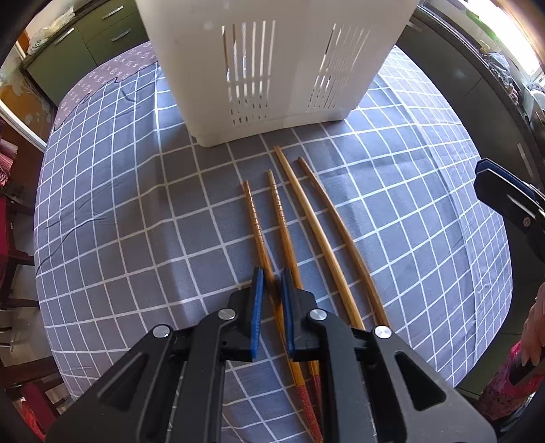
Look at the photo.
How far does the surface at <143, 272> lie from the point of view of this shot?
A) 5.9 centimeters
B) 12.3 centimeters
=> B
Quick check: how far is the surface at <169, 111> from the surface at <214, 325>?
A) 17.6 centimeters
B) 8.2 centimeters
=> A
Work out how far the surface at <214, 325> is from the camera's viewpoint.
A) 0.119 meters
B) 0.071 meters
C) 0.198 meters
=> B
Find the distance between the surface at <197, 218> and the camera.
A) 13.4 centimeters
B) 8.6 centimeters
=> A
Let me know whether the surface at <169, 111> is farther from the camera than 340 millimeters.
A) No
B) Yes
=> A
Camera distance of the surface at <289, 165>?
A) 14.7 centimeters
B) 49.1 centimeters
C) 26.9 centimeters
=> A
